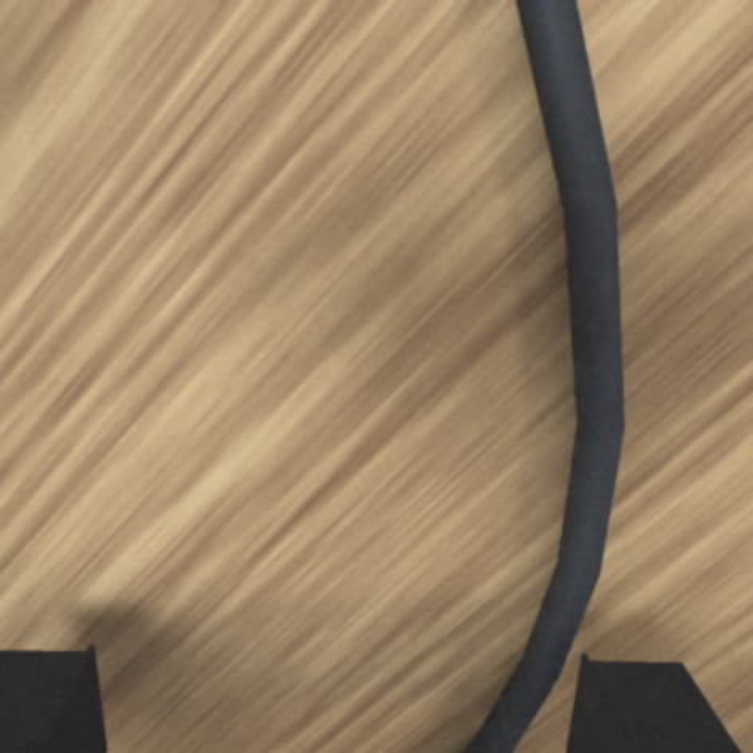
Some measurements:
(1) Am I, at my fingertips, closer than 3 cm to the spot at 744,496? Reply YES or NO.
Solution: NO.
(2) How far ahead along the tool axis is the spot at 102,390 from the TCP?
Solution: 1.3 cm.
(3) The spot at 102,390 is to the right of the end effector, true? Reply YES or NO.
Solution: NO.
